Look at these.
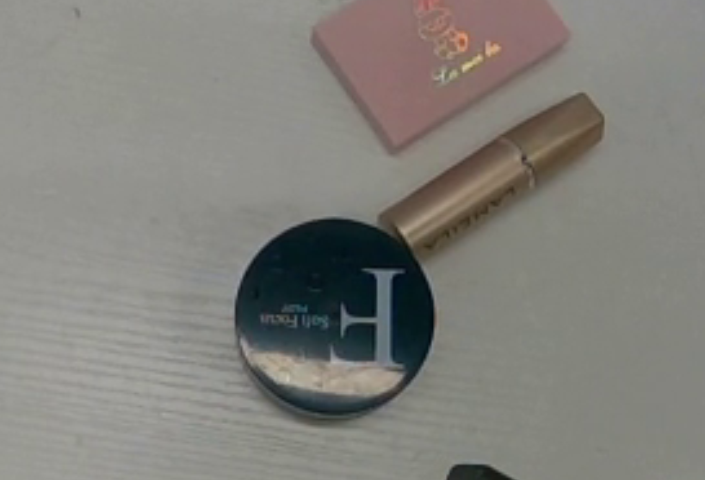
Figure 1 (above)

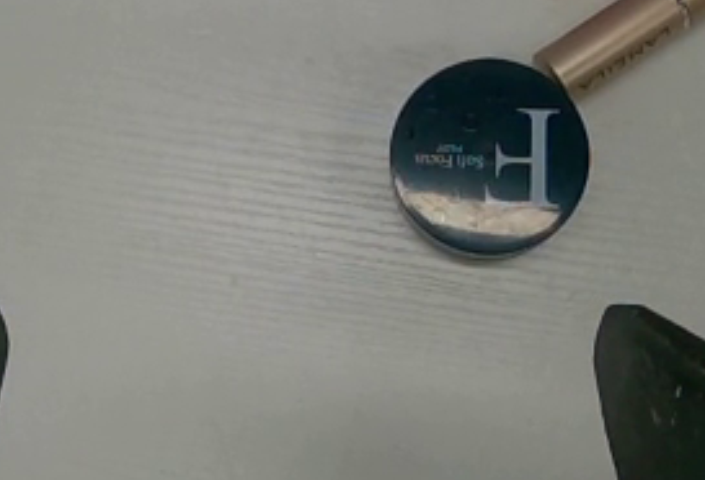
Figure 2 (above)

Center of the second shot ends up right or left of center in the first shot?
Left
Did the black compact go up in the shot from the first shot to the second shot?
Yes
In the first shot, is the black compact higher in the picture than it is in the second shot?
No
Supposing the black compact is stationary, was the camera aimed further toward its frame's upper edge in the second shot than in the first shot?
No
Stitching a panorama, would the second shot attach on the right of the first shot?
No
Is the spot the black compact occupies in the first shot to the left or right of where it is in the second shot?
Left
